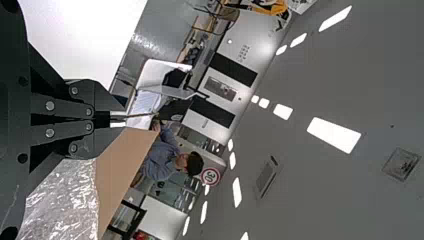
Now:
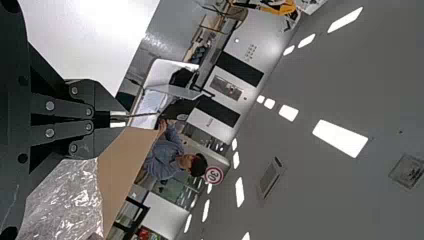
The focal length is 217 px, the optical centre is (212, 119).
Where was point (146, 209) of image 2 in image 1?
[143, 212]
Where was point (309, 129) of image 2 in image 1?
[304, 127]
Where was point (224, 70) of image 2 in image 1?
[218, 71]
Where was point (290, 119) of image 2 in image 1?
[285, 118]
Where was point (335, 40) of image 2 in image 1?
[327, 39]
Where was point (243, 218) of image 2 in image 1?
[241, 218]
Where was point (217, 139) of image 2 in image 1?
[213, 140]
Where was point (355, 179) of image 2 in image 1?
[350, 175]
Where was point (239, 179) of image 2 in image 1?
[236, 179]
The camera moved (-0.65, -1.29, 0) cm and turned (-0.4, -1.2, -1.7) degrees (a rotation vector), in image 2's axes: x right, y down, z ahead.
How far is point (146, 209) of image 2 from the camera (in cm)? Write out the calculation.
In image 1: (143, 212)
Lens distortion: small
Without the rotation = (143, 212) rotated by (0.4, 1.2, 1.7) degrees = (145, 208)
Parallax in x = 145 - 146 = -1 px, too small to triangulate
Depth ~ 209.8 cm
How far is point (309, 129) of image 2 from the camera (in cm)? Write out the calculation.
In image 1: (304, 127)
Lens distortion: small
Without the rotation = (304, 127) rotated by (0.4, 1.2, 1.7) degrees = (309, 128)
Parallax in y = 128 - 129 = -1 px, too small to triangulate
Depth ~ 383.8 cm
